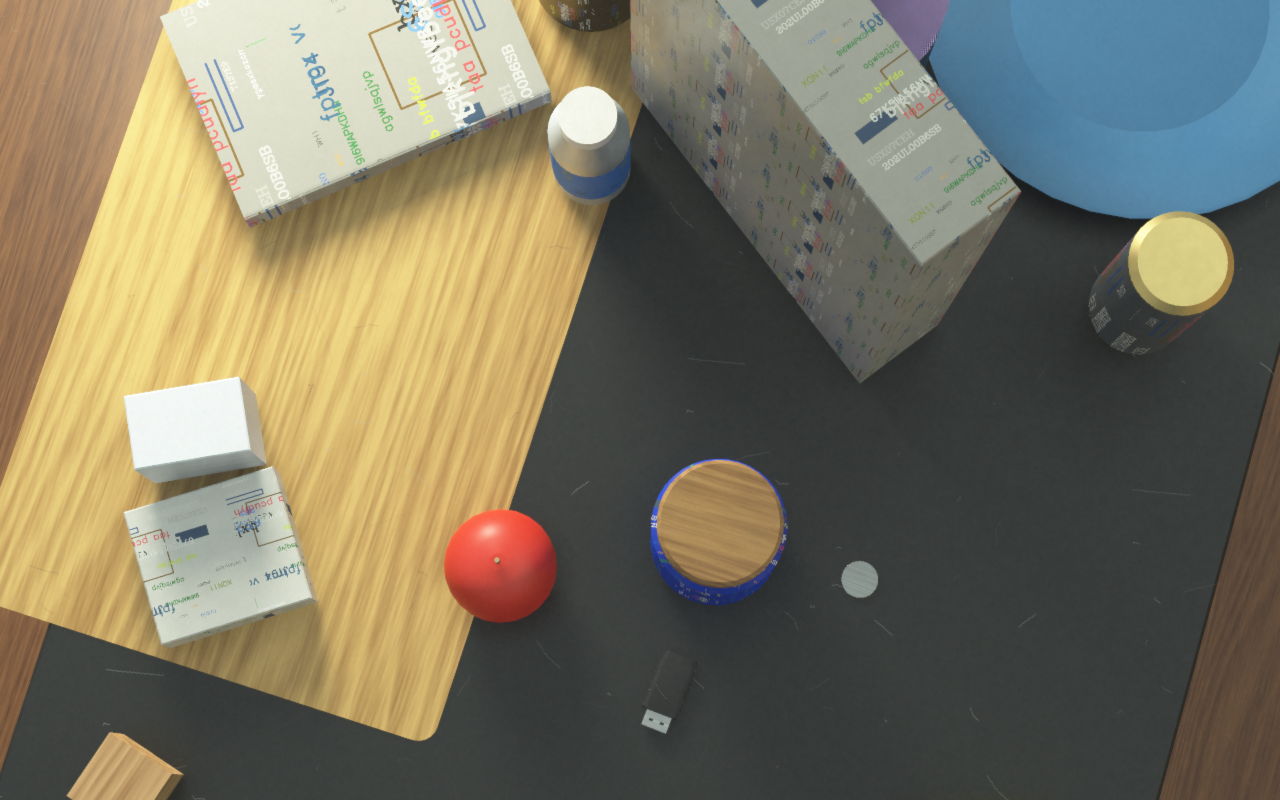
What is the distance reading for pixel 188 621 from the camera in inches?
58.31

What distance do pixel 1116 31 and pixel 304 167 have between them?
1.485ft

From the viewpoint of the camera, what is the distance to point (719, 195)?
5.012 ft

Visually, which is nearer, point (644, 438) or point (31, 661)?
point (644, 438)

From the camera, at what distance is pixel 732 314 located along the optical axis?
153.4 cm

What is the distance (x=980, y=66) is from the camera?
1.540 meters

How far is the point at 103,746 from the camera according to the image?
1463mm

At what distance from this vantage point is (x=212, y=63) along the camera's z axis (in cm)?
153.2

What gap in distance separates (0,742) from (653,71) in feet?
3.214

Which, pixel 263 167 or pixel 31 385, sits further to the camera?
pixel 31 385

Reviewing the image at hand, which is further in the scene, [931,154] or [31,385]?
[31,385]

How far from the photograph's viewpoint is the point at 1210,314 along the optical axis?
1.534 m

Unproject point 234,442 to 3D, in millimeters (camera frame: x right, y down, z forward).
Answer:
(-211, 22, 1459)

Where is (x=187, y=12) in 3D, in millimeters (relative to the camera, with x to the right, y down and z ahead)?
(-247, -212, 1536)

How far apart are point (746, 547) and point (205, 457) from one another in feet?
0.940

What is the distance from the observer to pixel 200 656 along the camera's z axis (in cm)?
150.8

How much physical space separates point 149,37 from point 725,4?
1139mm
